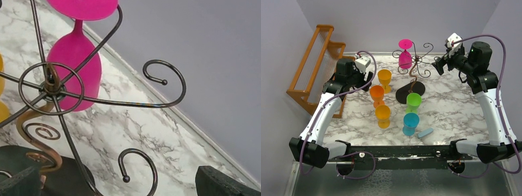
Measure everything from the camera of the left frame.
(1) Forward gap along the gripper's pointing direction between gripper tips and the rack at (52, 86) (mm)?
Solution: roughly 96 millimetres
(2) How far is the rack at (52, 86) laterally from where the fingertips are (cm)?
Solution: 5.8 centimetres left
